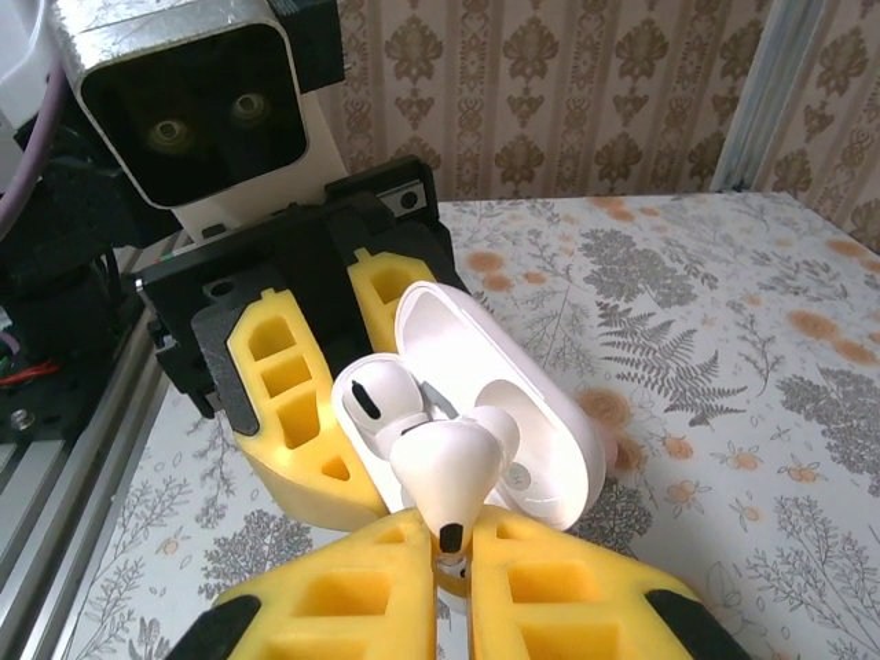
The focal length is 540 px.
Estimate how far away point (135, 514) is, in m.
0.318
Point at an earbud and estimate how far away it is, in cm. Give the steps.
Location: (382, 402)
Opposite edges: (356, 425), (413, 377)
Apparent span = sqrt((413 - 356)**2 + (425 - 377)**2) = 75 px
Actual span ~ 1.5 cm
Depth = focal length * actual span / apparent span = 540 * 1.5 / 75 = 10.8 cm
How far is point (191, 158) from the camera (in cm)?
12.2
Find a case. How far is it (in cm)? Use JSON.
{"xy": [454, 347], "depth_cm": 11.1}
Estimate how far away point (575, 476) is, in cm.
8.7
